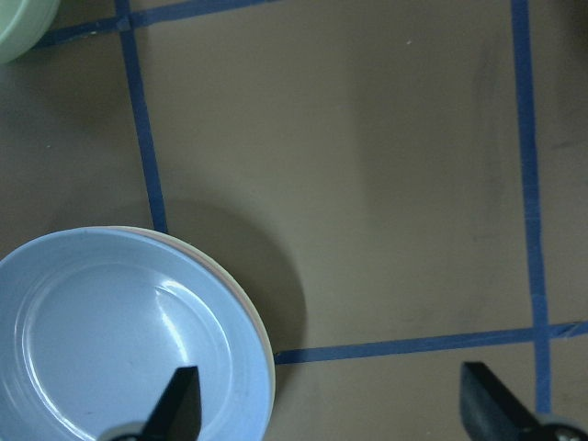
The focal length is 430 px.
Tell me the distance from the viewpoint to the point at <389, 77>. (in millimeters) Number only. 266
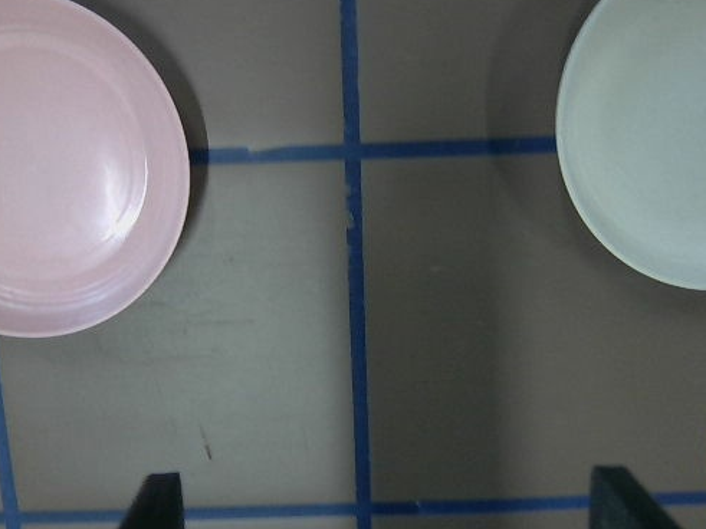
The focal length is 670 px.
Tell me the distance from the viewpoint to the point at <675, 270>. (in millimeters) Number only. 410
